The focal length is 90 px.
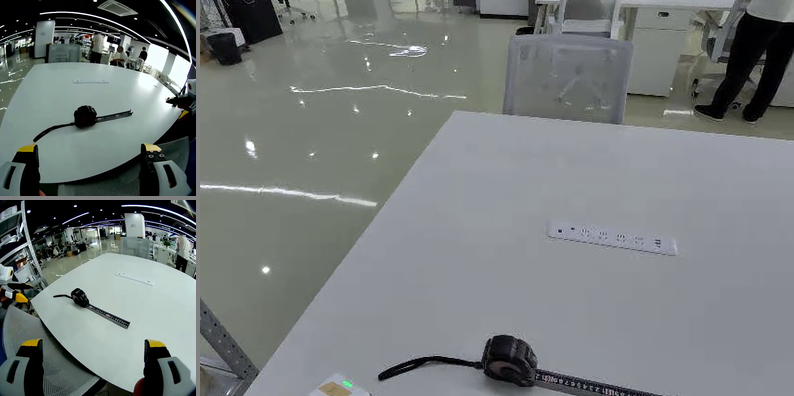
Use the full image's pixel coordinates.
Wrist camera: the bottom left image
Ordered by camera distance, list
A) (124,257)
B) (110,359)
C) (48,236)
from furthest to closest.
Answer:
(48,236), (124,257), (110,359)

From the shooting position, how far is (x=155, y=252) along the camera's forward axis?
2236mm

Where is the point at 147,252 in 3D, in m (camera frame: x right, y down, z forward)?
(0.677, -0.614, 0.920)

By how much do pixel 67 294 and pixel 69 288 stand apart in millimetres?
70

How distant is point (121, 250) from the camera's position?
3.750ft

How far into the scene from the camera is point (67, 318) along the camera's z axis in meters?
0.393

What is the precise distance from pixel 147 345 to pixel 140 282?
1.752 ft

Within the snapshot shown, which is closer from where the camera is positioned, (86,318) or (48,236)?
(86,318)

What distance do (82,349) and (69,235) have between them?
6.593m

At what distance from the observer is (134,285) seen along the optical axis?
52.3cm

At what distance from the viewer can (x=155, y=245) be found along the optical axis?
2041mm

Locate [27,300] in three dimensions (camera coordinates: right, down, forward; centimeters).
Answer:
(-22.6, 0.7, 21.2)

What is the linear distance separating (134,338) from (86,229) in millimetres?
6979

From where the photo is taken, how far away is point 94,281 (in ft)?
1.964

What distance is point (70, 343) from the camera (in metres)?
0.298

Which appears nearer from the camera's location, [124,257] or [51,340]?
[51,340]

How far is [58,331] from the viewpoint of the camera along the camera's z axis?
34.0cm

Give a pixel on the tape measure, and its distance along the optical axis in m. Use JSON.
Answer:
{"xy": [79, 296], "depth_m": 0.401}
